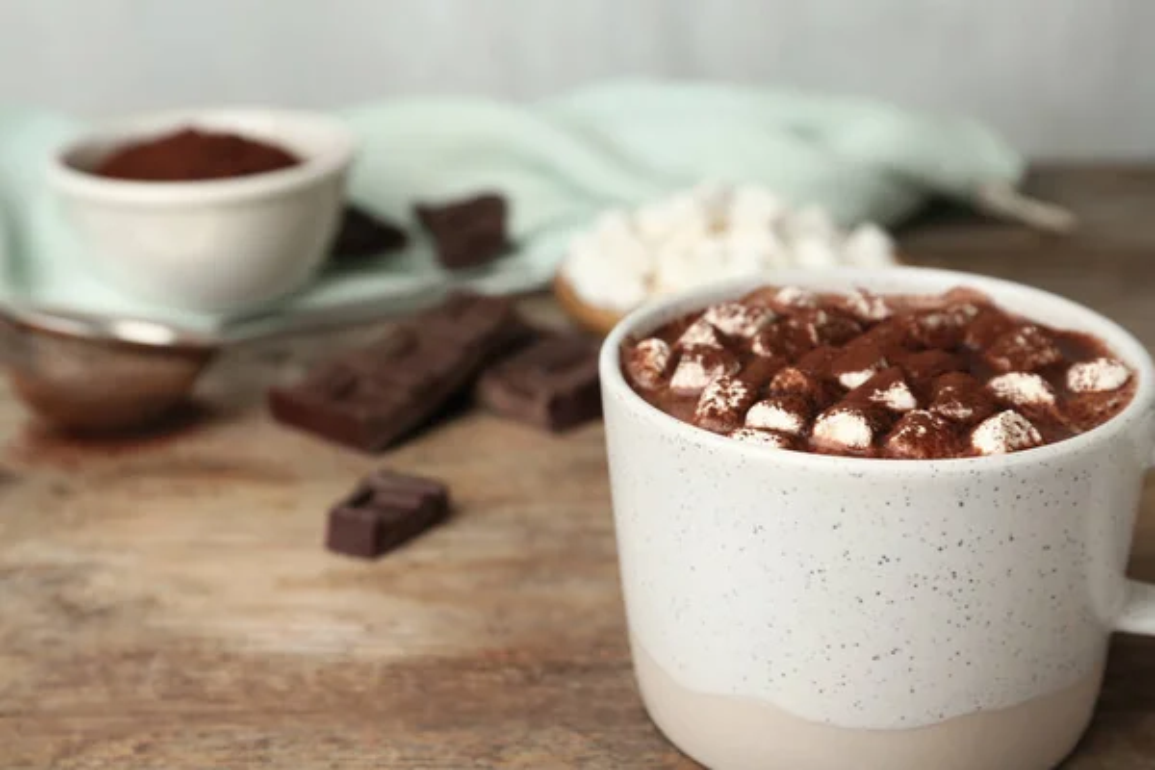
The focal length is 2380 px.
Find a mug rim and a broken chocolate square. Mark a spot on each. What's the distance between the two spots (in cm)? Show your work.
Mug rim: pixel (872, 282), depth ≈ 46.3 cm
Broken chocolate square: pixel (385, 514), depth ≈ 50.2 cm
Gap across the image ≈ 10.9 cm
Depth gap = 50.2 − 46.3 = 3.9 cm
Straight-line distance = √(gap across the image² + depth gap²) = √(10.9² + 3.9²) = 11.6 cm
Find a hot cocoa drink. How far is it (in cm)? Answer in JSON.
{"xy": [876, 376], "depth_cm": 41.9}
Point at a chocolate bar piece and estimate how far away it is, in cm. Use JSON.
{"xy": [401, 374], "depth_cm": 56.5}
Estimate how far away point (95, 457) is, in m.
0.551
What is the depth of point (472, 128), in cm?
71.5
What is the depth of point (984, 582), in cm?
40.0
